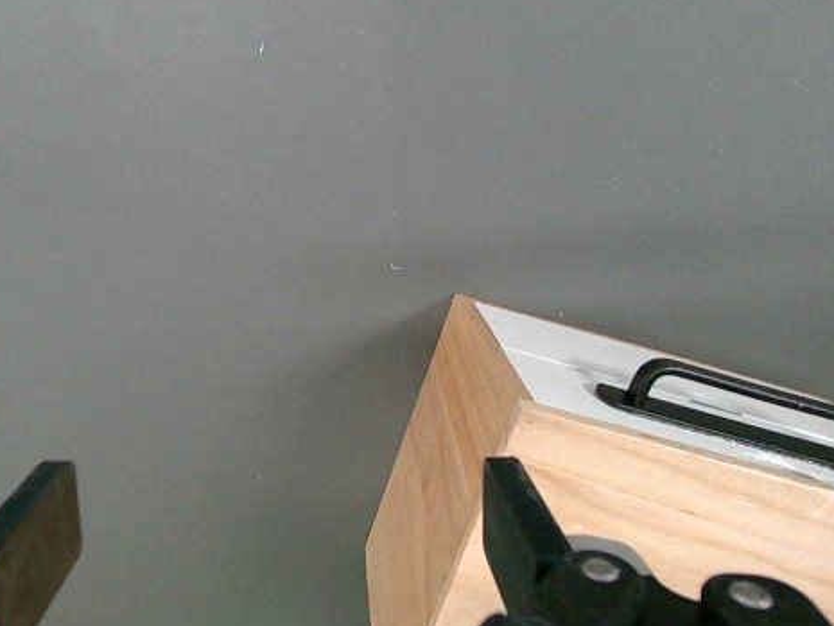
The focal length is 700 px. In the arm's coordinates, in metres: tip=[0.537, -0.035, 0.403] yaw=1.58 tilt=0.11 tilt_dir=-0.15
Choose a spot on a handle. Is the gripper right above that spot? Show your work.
Handle: pixel (752, 404)
Going straight down, the gripper lands at: (322, 220)
Error right in the image: about 0.287 m
Error up in the image: about -0.107 m
Image right, in the arm's axes = (cos(yaw), sin(yaw)) = (cos(1.58), sin(1.58)) = (-0.009, 1.000)
Image up, in the arm's axes = (-sin(yaw), cos(yaw)) = (-1.000, -0.009)
Move = error right * image right + error up * image up = 0.287 * (-0.009, 1.000) + (-0.107) * (-1.000, -0.009) = (0.104, 0.288) m
New position = tip + move = (0.537, -0.035) + (0.104, 0.288) = (0.641, 0.253) m
Length of the move = sqrt(0.104^2 + 0.288^2) = 0.306 m
Lined up (within 0.02 m)? 0.306 >= 0.02, so no
